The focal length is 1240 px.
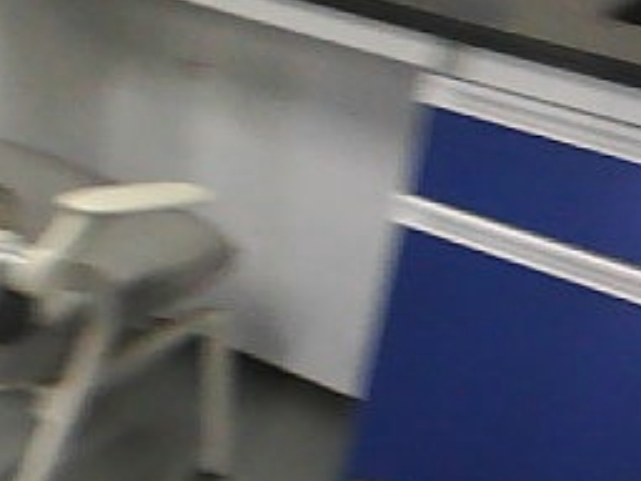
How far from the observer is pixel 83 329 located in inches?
51.48

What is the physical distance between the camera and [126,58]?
2015 millimetres

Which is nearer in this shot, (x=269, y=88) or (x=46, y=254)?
(x=46, y=254)

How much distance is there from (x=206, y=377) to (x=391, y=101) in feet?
1.631

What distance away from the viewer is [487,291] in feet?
4.692

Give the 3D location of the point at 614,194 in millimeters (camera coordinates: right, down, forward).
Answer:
(303, -48, 1321)

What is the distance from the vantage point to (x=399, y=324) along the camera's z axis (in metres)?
1.502

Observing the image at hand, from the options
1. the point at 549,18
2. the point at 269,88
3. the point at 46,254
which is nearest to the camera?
the point at 46,254

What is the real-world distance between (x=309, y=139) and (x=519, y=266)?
59.1cm

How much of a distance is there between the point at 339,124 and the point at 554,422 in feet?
2.051

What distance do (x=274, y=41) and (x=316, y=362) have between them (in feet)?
1.749

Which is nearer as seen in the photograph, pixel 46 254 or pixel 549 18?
pixel 46 254

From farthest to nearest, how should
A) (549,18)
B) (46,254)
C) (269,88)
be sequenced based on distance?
(269,88) → (549,18) → (46,254)

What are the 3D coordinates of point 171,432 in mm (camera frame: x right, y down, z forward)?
(-231, 297, 1891)

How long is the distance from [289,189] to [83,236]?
2.643 feet

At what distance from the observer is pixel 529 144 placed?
134.7 centimetres

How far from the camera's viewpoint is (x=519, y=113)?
134.0 cm

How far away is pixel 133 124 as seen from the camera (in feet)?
6.733

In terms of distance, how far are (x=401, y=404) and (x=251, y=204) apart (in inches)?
22.33

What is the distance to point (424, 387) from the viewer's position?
1.515 m

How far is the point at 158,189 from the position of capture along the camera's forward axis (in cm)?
127.6

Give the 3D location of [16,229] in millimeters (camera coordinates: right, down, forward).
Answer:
(-310, -12, 1239)
